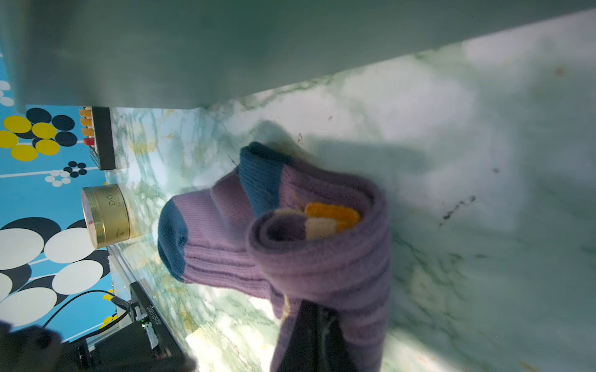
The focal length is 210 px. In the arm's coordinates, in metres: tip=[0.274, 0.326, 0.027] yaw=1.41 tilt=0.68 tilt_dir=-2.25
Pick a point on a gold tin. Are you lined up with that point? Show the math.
Gold tin: at (104, 207)
Going straight down, the gripper lands at: (311, 299)
Gap right in the picture ~ -0.407 m
Gap up in the picture ~ -0.024 m (measured parallel to the ground, though from here the point appears above the landing spot)
Picture right, in the arm's axes = (cos(yaw), sin(yaw)) = (cos(1.41), sin(1.41)) = (0.160, 0.987)
Picture up, in the arm's axes = (-sin(yaw), cos(yaw)) = (-0.987, 0.160)
Move = gap right * picture right + gap up * picture up = -0.407 * (0.160, 0.987) + (-0.024) * (-0.987, 0.160) = (-0.041, -0.406) m
Goal = tip + move = (0.274, 0.326) + (-0.041, -0.406) = (0.233, -0.080) m
Distance to move = sqrt((-0.041)**2 + (-0.406)**2) = 0.408 m
Lined up (within 0.02 m)? 0.408 >= 0.02, so no
